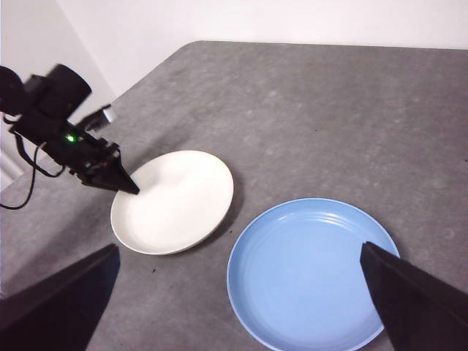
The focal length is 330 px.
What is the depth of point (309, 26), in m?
0.78
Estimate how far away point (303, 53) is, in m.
0.79
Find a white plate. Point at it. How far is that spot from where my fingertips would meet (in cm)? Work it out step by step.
Where the fingertips would meet: at (242, 253), depth ≈ 12.3 cm
White plate: at (183, 201), depth ≈ 54.8 cm
Ahead = object depth − fingertip depth = 54.8 − 12.3 = 42.5 cm
Right of the fingertips ≈ -9.5 cm
Down from the fingertips ≈ 1.5 cm
Total distance = √(ahead² + right² + down²) = √(42.5² + (-9.5)² + 1.5²) = 43.6 cm
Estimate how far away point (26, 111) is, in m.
0.43
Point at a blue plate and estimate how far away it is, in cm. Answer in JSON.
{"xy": [300, 296], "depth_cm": 38.6}
